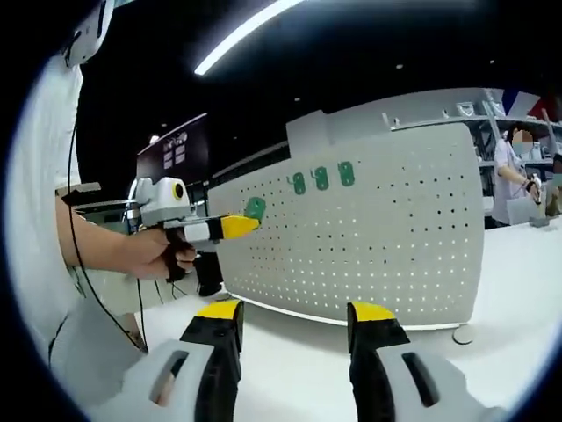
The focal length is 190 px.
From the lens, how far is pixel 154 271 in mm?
211

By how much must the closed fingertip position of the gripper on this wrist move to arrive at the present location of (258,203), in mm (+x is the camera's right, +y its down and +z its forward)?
(-55, -72, 115)

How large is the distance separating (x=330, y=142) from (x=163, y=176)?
2561 mm

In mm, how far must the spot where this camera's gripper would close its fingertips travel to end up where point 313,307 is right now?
309

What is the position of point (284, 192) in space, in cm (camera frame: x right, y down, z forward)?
(-1.4, -5.2, 40.0)

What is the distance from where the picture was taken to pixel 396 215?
10.79 inches

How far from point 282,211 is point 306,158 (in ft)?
0.41

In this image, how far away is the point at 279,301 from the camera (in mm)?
452

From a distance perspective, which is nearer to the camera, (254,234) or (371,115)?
(254,234)

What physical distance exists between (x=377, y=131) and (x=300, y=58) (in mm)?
1533

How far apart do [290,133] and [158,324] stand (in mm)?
3228

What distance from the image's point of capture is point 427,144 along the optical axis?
0.23m

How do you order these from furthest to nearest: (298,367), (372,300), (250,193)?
(250,193)
(372,300)
(298,367)

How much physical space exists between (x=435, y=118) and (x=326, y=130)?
1800mm

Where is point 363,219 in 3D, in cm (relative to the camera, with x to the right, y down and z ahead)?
(12.7, 0.5, 30.8)

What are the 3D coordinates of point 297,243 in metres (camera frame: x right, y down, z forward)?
(0.013, 0.057, 0.397)

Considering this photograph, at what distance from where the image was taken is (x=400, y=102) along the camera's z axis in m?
2.08

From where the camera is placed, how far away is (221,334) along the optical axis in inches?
2.62

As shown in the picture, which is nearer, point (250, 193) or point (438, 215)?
point (438, 215)

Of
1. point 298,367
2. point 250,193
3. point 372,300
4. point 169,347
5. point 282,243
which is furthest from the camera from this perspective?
point 250,193

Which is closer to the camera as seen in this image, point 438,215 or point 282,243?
point 438,215

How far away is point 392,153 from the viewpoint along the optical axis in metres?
0.26

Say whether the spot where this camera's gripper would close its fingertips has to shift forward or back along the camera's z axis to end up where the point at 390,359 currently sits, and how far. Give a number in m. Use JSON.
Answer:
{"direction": "back", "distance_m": 0.083}

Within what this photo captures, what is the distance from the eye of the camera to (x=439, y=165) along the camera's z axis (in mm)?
219

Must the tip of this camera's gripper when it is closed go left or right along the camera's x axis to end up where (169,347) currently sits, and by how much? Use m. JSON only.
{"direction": "left", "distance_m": 0.057}

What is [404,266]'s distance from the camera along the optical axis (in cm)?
27.2

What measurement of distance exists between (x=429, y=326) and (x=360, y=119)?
2.99 meters
